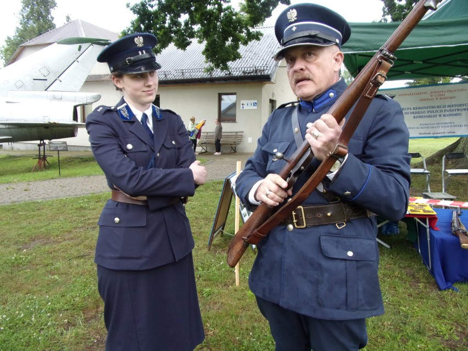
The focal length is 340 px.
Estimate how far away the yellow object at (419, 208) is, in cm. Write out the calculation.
Edge pixels: (407, 211), (436, 212)
Real size ~ 33.8 cm
Size in pixels = sqrt((436 - 407)**2 + (212 - 211)**2) = 29 px
Depth = focal length * real size / size in pixels = 340 * 33.8 / 29 = 396.3 cm
